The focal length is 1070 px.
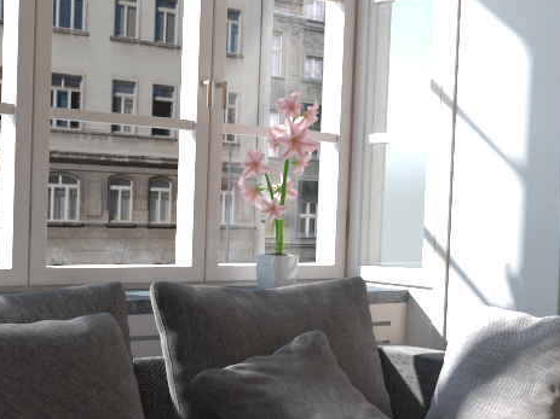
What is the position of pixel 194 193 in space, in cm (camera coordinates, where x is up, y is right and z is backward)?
(5, -30, -368)

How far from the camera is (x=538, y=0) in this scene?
11.7 feet

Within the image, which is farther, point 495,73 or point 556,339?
point 495,73

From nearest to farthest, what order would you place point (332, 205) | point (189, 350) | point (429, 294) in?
point (189, 350)
point (429, 294)
point (332, 205)

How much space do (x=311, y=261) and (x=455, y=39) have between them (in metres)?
54.9

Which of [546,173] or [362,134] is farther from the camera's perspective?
[362,134]

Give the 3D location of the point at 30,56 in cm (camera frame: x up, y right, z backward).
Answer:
(47, -76, -325)

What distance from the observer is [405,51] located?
2375 cm

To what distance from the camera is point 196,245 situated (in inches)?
145

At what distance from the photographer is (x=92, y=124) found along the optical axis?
5188 cm

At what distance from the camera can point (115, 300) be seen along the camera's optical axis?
2.79 metres

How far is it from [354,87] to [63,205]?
159 feet

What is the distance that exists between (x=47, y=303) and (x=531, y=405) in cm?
130

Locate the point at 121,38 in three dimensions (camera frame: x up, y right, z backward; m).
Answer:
(8.37, -7.74, -52.11)

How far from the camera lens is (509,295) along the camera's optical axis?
11.9ft

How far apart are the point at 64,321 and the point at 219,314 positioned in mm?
530

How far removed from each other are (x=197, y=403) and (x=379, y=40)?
29344 mm

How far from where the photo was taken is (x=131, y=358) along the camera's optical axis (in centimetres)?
277

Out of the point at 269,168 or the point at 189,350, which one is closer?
the point at 189,350

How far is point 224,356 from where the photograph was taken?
2898 millimetres

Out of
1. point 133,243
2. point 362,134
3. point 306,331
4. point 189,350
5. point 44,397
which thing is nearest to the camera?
point 44,397

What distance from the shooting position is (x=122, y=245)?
51.7 meters

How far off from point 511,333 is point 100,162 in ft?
163
